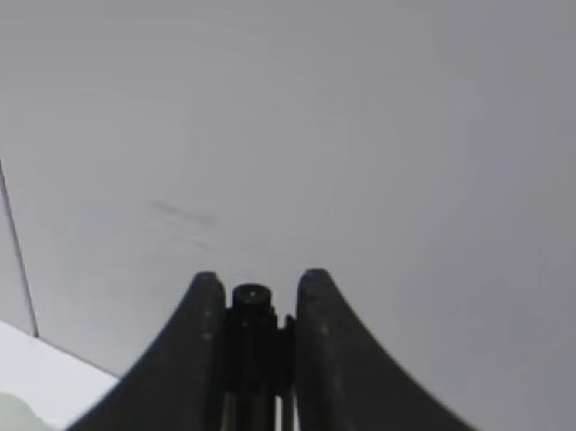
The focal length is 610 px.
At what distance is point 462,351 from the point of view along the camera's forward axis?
0.286m

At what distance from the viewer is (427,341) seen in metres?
0.292

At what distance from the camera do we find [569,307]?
10.09 inches

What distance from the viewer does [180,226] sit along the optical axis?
33.5 centimetres

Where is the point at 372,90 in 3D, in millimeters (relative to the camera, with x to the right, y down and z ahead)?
(34, -51, 250)

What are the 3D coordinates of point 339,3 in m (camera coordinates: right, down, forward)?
(0.020, -0.083, 0.239)

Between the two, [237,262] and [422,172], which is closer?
[422,172]

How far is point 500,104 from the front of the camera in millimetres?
231

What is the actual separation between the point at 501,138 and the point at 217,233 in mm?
152

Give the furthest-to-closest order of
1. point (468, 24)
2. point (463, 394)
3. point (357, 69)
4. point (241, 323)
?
point (463, 394) → point (357, 69) → point (468, 24) → point (241, 323)

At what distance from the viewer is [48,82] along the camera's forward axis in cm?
33.2

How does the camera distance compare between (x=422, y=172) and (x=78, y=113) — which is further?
(x=78, y=113)

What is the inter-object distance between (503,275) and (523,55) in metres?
0.091

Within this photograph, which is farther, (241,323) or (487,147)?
(487,147)

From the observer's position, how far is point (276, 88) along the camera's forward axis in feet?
0.881

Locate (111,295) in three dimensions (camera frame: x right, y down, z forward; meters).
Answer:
(-0.113, 0.051, 0.394)

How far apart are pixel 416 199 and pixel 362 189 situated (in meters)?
0.023

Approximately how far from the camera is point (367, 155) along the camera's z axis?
0.265m

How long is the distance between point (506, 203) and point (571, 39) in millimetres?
66

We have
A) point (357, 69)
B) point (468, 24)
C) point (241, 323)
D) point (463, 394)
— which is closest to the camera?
point (241, 323)

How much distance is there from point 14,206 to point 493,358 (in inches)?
11.92

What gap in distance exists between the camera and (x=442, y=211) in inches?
10.23

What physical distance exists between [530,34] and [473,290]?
0.109 m
